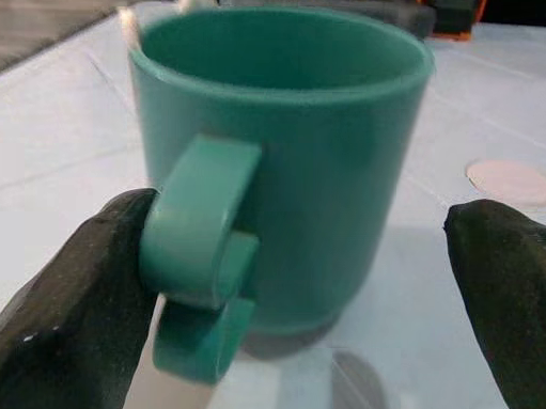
**Question:** How far away from the viewer does the surface at (283,112) sit (cm)? Just the number.
**Answer:** 8.3

**Question:** What distance is the surface at (458,139) from the camera at (cm)? Just the number.
**Answer:** 28.4

**Question:** Of the surface at (353,48) and the surface at (510,391), which one is farther from the camera?
**Answer:** surface at (353,48)

**Question:** Does the surface at (373,115) appear closer to the camera than the surface at (4,253) in this picture? Reply YES or NO.
**Answer:** YES

**Question:** What's the spatial distance between the surface at (4,253) and the surface at (458,139) (cm)? Just the number.
**Answer:** 26.5

**Question:** Need depth of the surface at (472,254) from the camera. Report lengths in cm. Just the number.
**Answer:** 9.0

